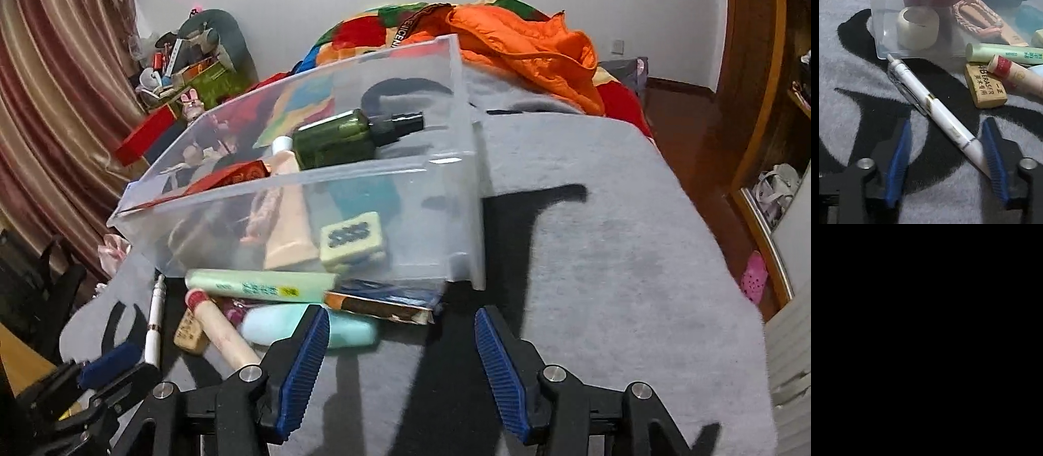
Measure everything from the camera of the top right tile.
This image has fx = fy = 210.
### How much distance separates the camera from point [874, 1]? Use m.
That's 0.125 m.

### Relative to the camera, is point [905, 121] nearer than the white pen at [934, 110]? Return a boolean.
true

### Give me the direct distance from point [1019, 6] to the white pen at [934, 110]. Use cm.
10.4 cm or so.

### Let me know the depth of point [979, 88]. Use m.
About 0.148 m.

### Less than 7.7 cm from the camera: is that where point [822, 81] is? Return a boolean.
false

